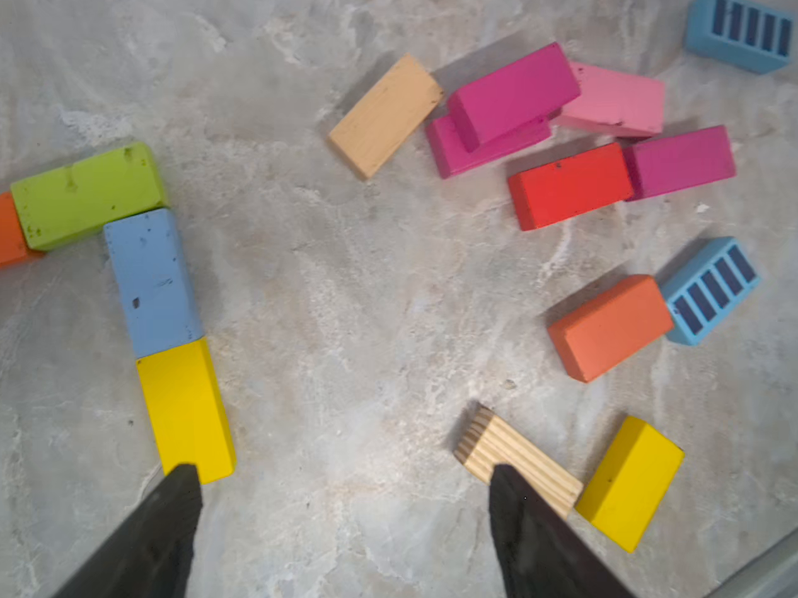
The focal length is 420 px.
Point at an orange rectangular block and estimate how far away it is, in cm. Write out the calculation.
Position in the image: (609, 329)
Edge pixels: (562, 358), (661, 296)
Size in the image = sqrt((661 - 562)^2 + (358 - 296)^2) = 117 px
Real size ≈ 6.4 cm
Distance from the camera = focal length * real size / size in the image = 420 * 6.4 / 117 = 23.0 cm
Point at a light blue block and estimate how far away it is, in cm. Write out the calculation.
Position in the image: (142, 237)
Edge pixels: (119, 291), (188, 274)
Size in the image = sqrt((188 - 119)^2 + (291 - 274)^2) = 71 px
Real size ≈ 3.1 cm
Distance from the camera = focal length * real size / size in the image = 420 * 3.1 / 71 = 18.3 cm
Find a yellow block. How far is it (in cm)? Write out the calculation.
Position in the image: (626, 489)
Edge pixels: (602, 531), (660, 434)
Size in the image = sqrt((660 - 602)^2 + (531 - 434)^2) = 113 px
Real size ≈ 5.7 cm
Distance from the camera = focal length * real size / size in the image = 420 * 5.7 / 113 = 21.2 cm
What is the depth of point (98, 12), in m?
0.216
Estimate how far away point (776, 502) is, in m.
0.248
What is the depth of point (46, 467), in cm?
20.1
